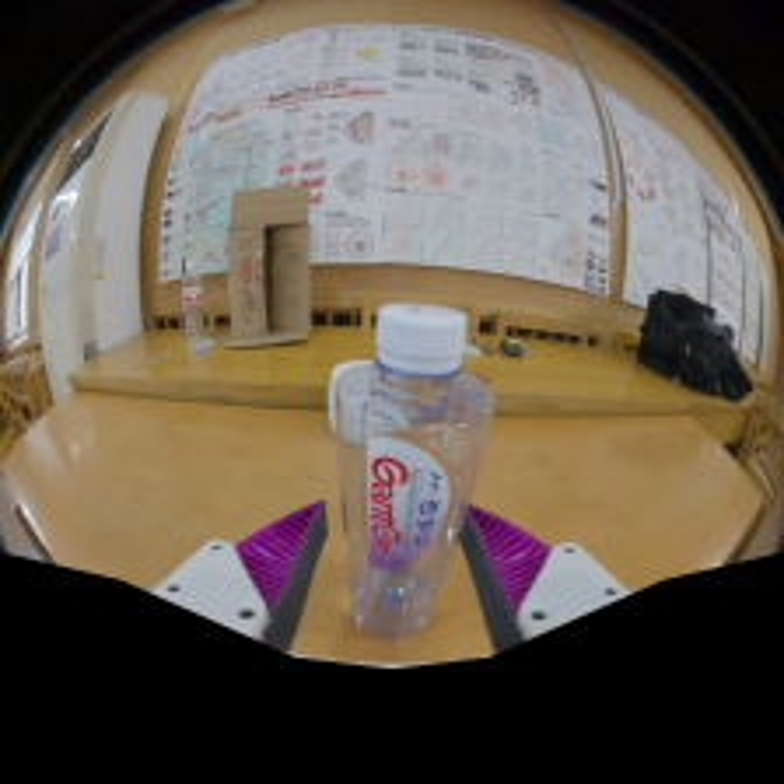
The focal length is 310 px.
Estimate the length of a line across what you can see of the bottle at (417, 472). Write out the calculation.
Actual span ~ 5.4 cm
Endpoints: (341, 472), (477, 472)
Apparent span = 477 - 341 = 136 px
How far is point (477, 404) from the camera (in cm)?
10.8
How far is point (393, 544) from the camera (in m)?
0.121
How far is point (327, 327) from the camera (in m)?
0.888
